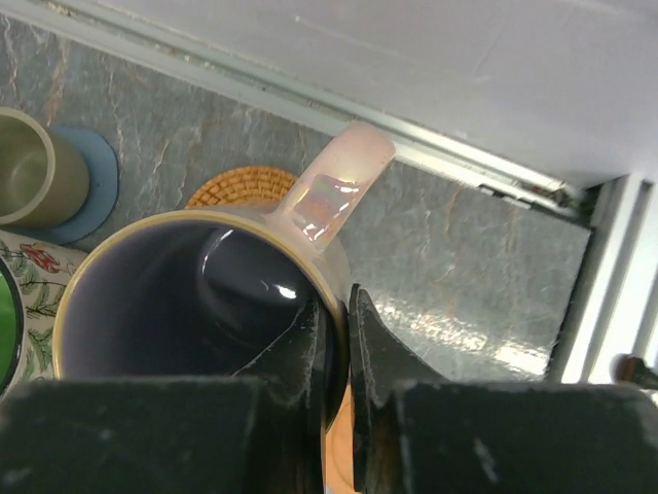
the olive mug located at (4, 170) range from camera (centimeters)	28.8
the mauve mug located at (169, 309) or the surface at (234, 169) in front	mauve mug located at (169, 309)
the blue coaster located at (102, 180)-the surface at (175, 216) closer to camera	surface at (175, 216)
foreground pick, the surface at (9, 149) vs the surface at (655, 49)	surface at (655, 49)
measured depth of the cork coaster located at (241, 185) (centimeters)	30.1
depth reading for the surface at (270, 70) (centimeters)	34.1
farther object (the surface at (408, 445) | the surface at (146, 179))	surface at (146, 179)
